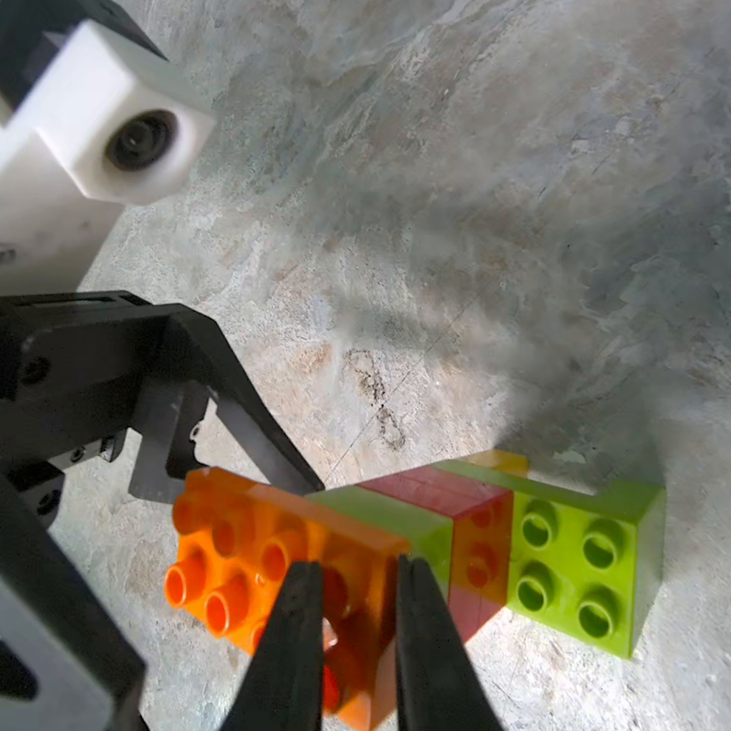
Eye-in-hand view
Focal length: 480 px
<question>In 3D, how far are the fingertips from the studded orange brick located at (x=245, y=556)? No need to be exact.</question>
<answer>Approximately 28 mm.</answer>
